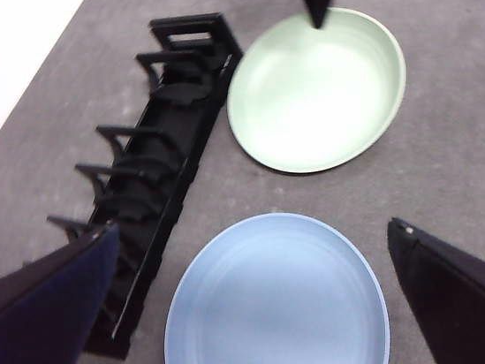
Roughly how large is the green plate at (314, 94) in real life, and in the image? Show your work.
Actual size ≈ 20.5 cm
Opposite edges: (228, 109), (404, 73)
Size in pixels = √((404 - 228)² + (109 - 73)²) = 180 px
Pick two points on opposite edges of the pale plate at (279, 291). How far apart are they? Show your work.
Actual size ≈ 18.6 cm
Opposite edges: (178, 288), (379, 288)
Size in pixels = 379 - 178 = 201 px
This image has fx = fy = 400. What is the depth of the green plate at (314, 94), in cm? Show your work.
Depth = focal length · actual size / size in pixels = 400 · 20.5 / 180 = 45.6 cm
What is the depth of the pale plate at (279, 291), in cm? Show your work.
Depth = focal length · actual size / size in pixels = 400 · 18.6 / 201 = 37.0 cm
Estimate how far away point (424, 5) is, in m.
0.483
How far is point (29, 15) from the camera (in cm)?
74.0
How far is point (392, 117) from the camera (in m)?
0.404
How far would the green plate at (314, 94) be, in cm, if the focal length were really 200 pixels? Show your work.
Depth = focal length · actual size / size in pixels = 200 · 20.5 / 180 = 22.8 cm
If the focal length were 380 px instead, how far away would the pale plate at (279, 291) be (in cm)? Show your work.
Depth = focal length · actual size / size in pixels = 380 · 18.6 / 201 = 35.2 cm
